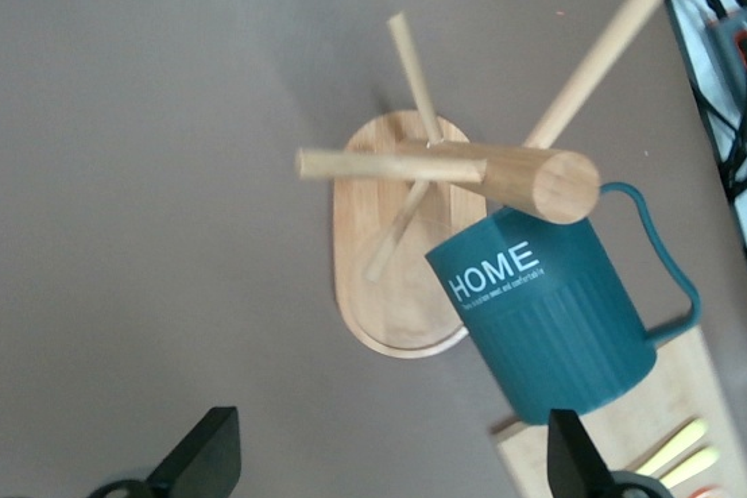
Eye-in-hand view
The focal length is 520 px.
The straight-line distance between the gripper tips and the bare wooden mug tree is 11.9in.
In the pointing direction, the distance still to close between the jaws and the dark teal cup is 2.5in.
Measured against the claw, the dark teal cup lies right.
